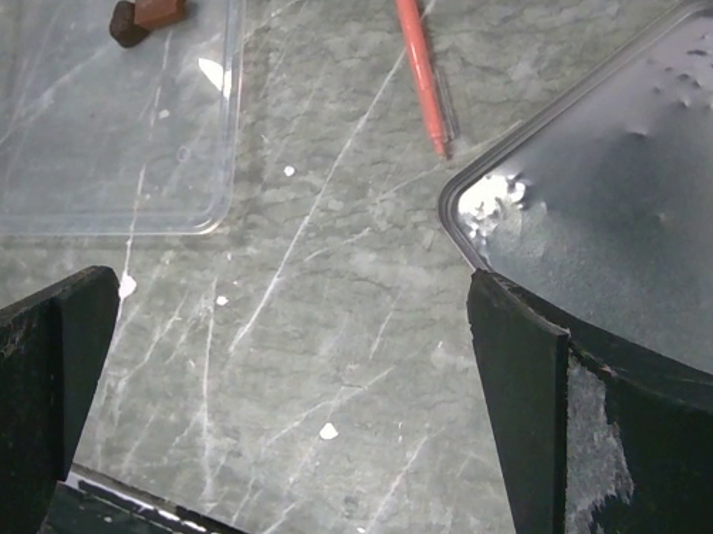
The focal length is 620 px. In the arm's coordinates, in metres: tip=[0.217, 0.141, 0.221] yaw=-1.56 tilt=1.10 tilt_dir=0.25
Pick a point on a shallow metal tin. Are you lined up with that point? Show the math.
Shallow metal tin: at (686, 205)
Where the gripper would land if lowered vertically: (473, 302)
Error right in the picture: about 0.105 m
Error up in the picture: about 0.045 m
Picture right, in the arm's axes = (cos(yaw), sin(yaw)) = (cos(-1.56), sin(-1.56)) = (0.011, -1.000)
Picture up, in the arm's axes = (-sin(yaw), cos(yaw)) = (1.000, 0.011)
Move = error right * picture right + error up * picture up = 0.105 * (0.011, -1.000) + 0.045 * (1.000, 0.011) = (0.046, -0.105) m
New position = tip + move = (0.217, 0.141) + (0.046, -0.105) = (0.263, 0.036) m
Distance to move = sqrt(0.046^2 + (-0.105)^2) = 0.115 m
Lined up (within 0.02 m)? 0.115 >= 0.02, so no
